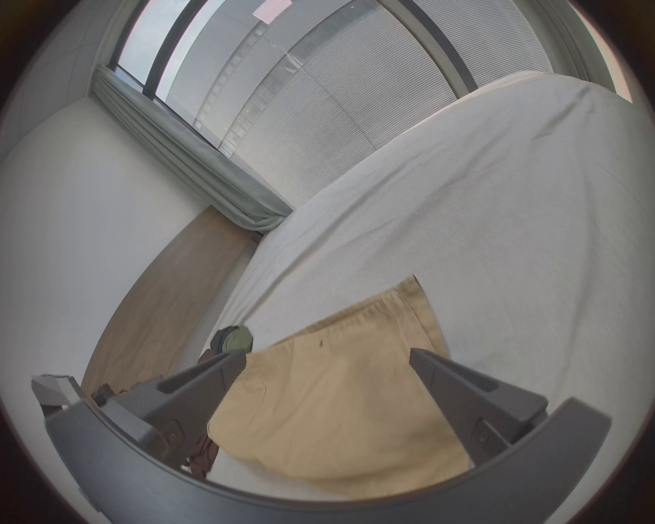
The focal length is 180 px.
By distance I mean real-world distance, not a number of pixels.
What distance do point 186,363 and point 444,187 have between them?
117.5 centimetres

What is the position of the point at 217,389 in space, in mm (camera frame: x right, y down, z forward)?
(-49, 57, 61)

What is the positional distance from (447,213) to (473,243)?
3.04 inches

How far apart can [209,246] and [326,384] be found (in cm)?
112.5

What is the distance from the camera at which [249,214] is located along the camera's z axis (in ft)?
3.722

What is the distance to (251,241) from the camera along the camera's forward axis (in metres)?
1.258

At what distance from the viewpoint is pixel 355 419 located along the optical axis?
5.36 inches

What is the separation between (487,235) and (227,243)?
126.8 centimetres

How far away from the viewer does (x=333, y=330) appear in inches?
10.10

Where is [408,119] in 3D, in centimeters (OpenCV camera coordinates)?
(44.8, -78.2, 74.9)

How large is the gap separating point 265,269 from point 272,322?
366 millimetres

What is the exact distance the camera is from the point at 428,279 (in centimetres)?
19.9

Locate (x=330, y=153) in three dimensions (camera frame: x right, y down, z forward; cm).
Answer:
(2.3, -65.5, 95.8)

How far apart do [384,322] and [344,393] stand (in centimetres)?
9.4

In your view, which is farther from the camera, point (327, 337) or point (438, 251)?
point (327, 337)

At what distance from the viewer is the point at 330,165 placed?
1012mm

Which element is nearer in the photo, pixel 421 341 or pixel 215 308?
pixel 421 341

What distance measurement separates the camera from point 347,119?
813 millimetres

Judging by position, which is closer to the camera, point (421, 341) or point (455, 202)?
point (421, 341)

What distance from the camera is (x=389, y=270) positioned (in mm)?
256

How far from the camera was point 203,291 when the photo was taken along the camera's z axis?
87.0cm

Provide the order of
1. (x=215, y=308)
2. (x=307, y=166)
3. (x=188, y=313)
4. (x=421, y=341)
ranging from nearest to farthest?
(x=421, y=341)
(x=188, y=313)
(x=215, y=308)
(x=307, y=166)

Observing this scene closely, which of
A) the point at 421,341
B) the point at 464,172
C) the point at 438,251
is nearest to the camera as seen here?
the point at 421,341
